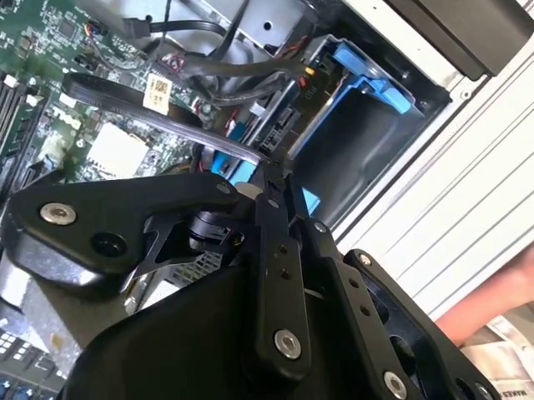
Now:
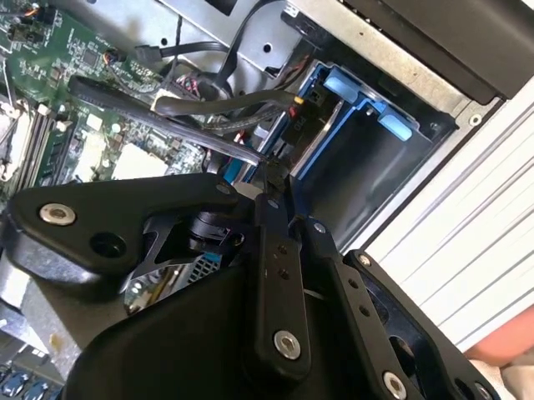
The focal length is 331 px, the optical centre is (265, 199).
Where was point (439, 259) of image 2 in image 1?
[405, 242]
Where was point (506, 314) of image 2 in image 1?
[460, 292]
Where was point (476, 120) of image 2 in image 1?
[466, 94]
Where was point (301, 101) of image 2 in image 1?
[312, 71]
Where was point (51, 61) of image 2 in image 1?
[20, 29]
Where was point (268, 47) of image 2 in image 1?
[268, 24]
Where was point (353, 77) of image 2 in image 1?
[359, 52]
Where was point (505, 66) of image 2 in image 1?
[493, 46]
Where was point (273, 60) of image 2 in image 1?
[272, 38]
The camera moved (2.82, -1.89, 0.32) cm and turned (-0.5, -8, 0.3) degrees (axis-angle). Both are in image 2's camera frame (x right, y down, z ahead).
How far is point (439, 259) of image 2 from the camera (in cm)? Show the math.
Same point in image 1: (405, 242)
Lens distortion: small
Without the rotation = (405, 242) rotated by (0.5, 8, -0.3) degrees = (463, 241)
Shift in x = 463 − 439 = 24 px
Pixels from centre = 463 − 265 = 198 px
Depth = (focal length × move right − pixels from centre × move ahead) / shift = (331 × 2.82 − 198 × 0.32) / 24 = (933.42 − 63.36) / 24 = 870.06 / 24 = 36.3 cm
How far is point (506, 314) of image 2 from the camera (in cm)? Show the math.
Same point in image 1: (460, 292)
Lens distortion: small
Without the rotation = (460, 292) rotated by (0.5, 8, -0.3) degrees = (528, 297)
Shift in x = 528 − 506 = 22 px
Pixels from centre = 528 − 265 = 263 px
Depth = (focal length × move right − pixels from centre × move ahead) / shift = (331 × 2.82 − 263 × 0.32) / 22 = (933.42 − 84.16) / 22 = 849.26 / 22 = 38.6 cm
